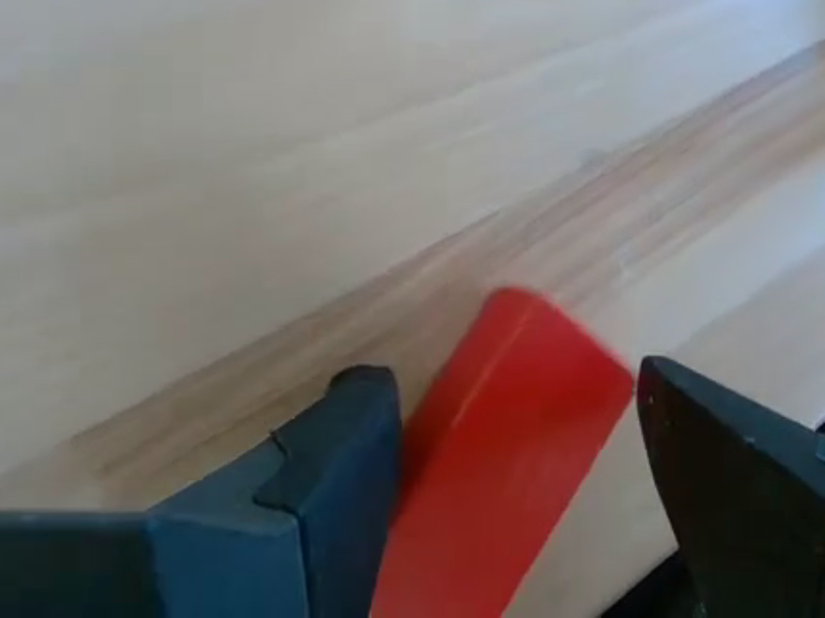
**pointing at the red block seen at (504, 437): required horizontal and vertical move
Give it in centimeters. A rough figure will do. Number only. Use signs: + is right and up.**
0, -1

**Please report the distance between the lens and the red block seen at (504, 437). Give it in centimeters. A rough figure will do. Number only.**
11

